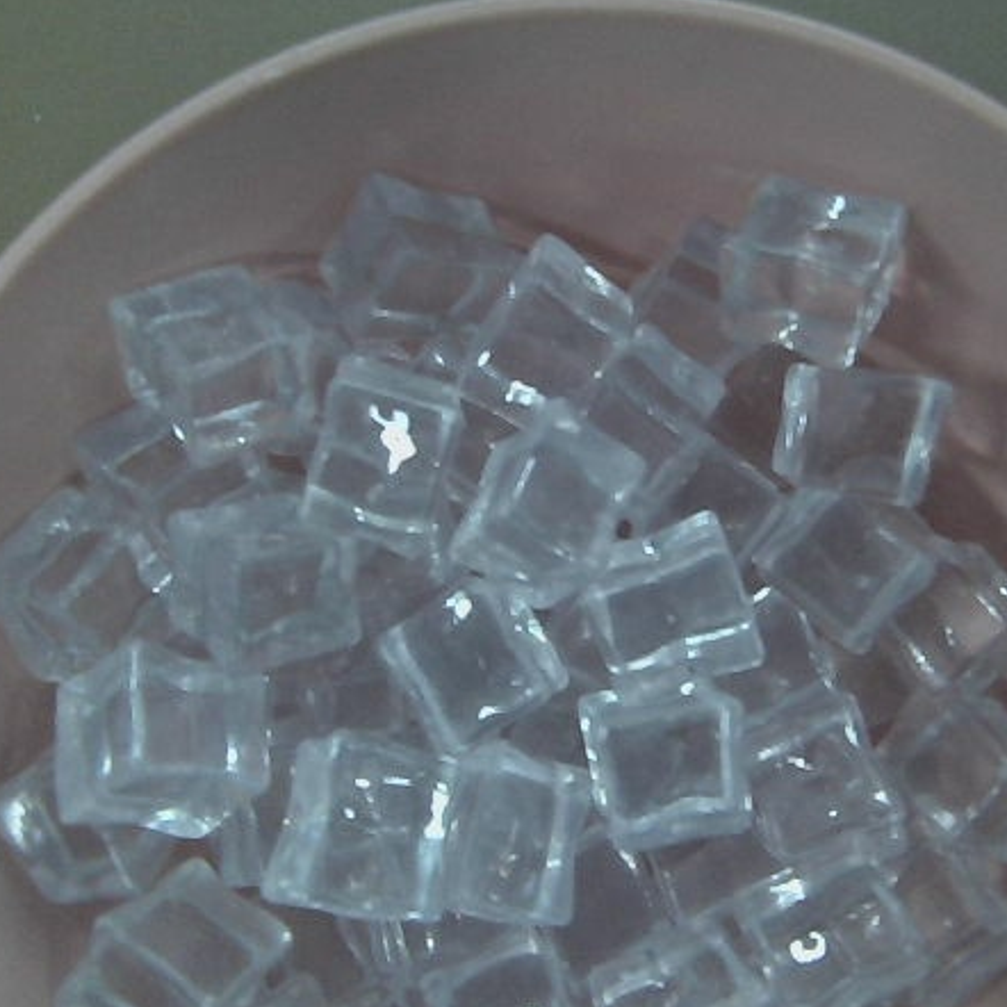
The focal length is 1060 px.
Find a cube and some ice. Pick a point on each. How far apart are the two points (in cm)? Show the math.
Cube: at (475, 659), depth ≈ 16.8 cm
Ice: at (160, 732), depth ≈ 15.7 cm
Difference in the image plane ≈ 4.6 cm
Depth difference = 16.8 - 15.7 = 1.1 cm
Distance = √(difference in the image plane² + depth difference²) = √(4.6² + 1.1²) = 4.7 cm
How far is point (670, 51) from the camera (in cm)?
15.2
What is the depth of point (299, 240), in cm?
16.8
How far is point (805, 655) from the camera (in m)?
0.179
